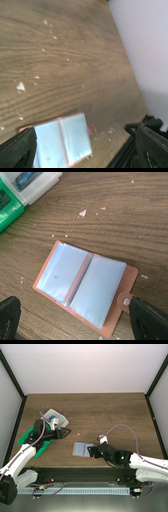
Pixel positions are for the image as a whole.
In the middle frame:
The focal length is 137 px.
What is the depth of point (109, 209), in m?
0.26
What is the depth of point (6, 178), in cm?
30.9
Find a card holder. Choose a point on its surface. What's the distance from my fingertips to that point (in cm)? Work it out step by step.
Where the fingertips would meet: pixel (75, 305), depth: about 9.5 cm
Card holder: pixel (84, 284), depth: about 21.4 cm
Forward = object depth - fingertip depth = 21.4 - 9.5 = 11.9 cm
Right of the fingertips: about 1.6 cm
Down from the fingertips: about 1.0 cm
Straight-line distance = sqrt(forward^2 + right^2 + down^2) = sqrt(11.9^2 + 1.6^2 + 1.0^2) = 12.0 cm
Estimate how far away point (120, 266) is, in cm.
19.0
